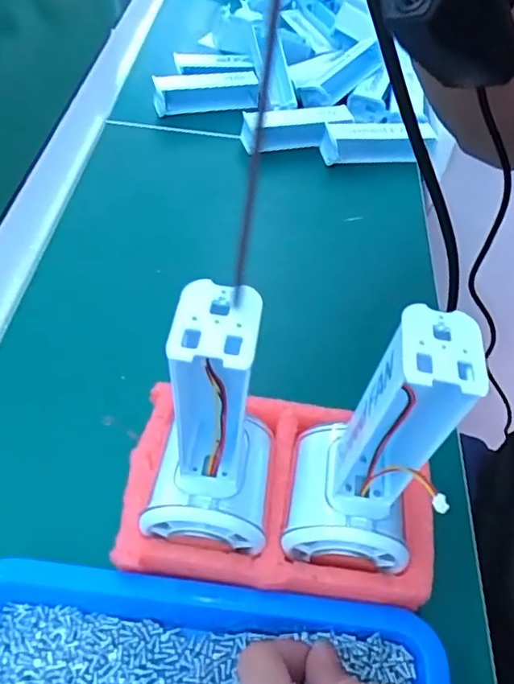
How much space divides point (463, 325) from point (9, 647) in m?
0.23

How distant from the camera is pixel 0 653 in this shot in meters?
0.24

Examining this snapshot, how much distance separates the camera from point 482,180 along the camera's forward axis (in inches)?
18.46

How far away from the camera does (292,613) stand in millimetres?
248

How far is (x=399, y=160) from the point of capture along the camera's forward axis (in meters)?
0.52

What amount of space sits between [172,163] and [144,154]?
1.07 inches

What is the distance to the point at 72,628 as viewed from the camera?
0.820 feet

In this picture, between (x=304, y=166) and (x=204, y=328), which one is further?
(x=304, y=166)

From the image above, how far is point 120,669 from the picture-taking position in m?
0.24

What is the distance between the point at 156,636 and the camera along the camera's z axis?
10.02 inches

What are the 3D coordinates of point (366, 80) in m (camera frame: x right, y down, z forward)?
(0.111, -0.266, 0.559)

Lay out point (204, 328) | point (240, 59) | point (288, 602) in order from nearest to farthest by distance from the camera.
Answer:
point (204, 328) < point (288, 602) < point (240, 59)

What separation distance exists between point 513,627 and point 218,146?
1.497 feet

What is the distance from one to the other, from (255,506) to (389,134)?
0.39 m

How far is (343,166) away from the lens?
1.707 ft

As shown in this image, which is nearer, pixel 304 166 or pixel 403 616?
pixel 403 616

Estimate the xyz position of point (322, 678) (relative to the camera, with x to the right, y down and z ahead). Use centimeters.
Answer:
(2.7, 13.6, 22.2)

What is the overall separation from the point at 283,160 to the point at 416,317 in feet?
1.27

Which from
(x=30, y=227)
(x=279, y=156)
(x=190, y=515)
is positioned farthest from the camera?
(x=30, y=227)

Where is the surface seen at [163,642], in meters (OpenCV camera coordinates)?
(-0.043, 0.139, 0.253)

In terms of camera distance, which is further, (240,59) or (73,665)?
(240,59)

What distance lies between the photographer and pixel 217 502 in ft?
0.76

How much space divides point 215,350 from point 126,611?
0.17 m
